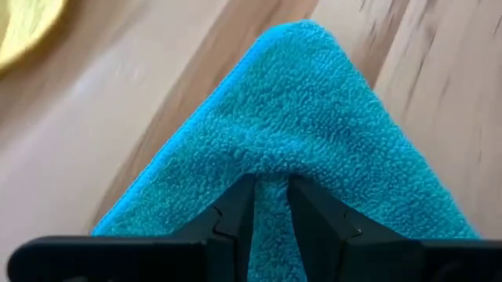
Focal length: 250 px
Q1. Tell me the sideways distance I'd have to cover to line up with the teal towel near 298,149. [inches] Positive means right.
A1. 0.3

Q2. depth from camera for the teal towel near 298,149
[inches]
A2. 4.2

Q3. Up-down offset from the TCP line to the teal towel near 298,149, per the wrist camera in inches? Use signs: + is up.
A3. 0.7

